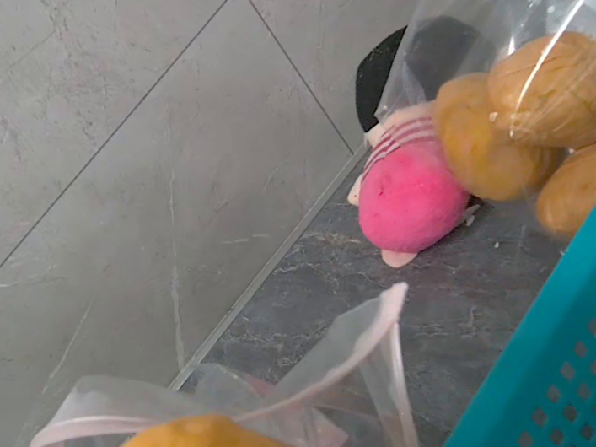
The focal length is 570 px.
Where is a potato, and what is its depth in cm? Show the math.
Location: (566, 87)
Opposite edges: (554, 37), (580, 146)
Size in pixels = √((580 - 554)² + (146 - 37)²) = 112 px
Physical size ≈ 5.4 cm
Distance = focal length × physical size / size in pixels = 570 × 5.4 / 112 = 27.5 cm
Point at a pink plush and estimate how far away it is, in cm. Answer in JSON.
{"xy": [409, 196], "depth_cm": 39.1}
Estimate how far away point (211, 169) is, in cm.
57.1
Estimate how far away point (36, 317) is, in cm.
53.8
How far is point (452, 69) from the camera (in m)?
0.35
